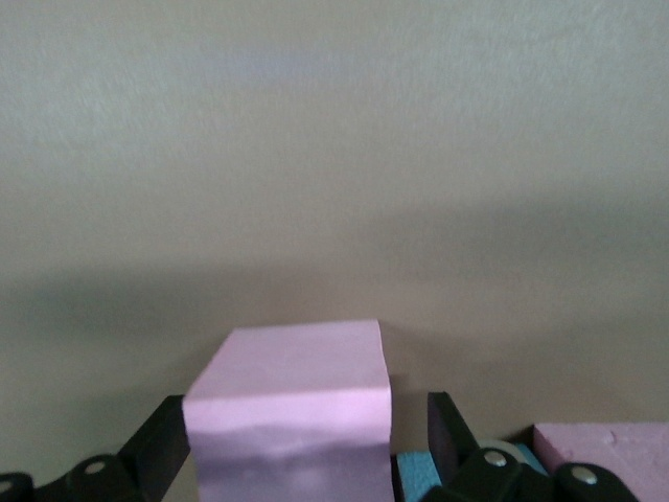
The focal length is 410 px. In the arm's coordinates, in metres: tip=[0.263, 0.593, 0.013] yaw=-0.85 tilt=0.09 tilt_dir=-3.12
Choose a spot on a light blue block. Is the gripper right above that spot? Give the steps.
Light blue block: pixel (413, 471)
Where the gripper would land: (310, 399)
Error right in the picture: about 0.043 m
Error up in the picture: about -0.035 m
Picture right, in the arm's axes = (cos(yaw), sin(yaw)) = (cos(-0.85), sin(-0.85)) = (0.660, -0.751)
Picture up, in the arm's axes = (-sin(yaw), cos(yaw)) = (0.751, 0.660)
Move = error right * picture right + error up * picture up = 0.043 * (0.660, -0.751) + (-0.035) * (0.751, 0.660) = (0.002, -0.055) m
Target = tip + move = (0.263, 0.593) + (0.002, -0.055) = (0.265, 0.538) m
Distance to move = sqrt(0.002^2 + (-0.055)^2) = 0.055 m
Lined up (within 0.02 m)? 0.055 >= 0.02, so no
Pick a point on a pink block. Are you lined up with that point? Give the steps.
Pink block: pixel (293, 387)
Where the gripper would land: (310, 399)
Error right in the picture: about 0.000 m
Error up in the picture: about 0.027 m
Picture right, in the arm's axes = (cos(yaw), sin(yaw)) = (cos(-0.85), sin(-0.85)) = (0.660, -0.751)
Picture up, in the arm's axes = (-sin(yaw), cos(yaw)) = (0.751, 0.660)
Move = error right * picture right + error up * picture up = 0.000 * (0.660, -0.751) + 0.027 * (0.751, 0.660) = (0.020, 0.018) m
Target = tip + move = (0.263, 0.593) + (0.020, 0.018) = (0.283, 0.611) m
Distance to move = sqrt(0.020^2 + 0.018^2) = 0.027 m
Lined up (within 0.02 m)? 0.027 >= 0.02, so no
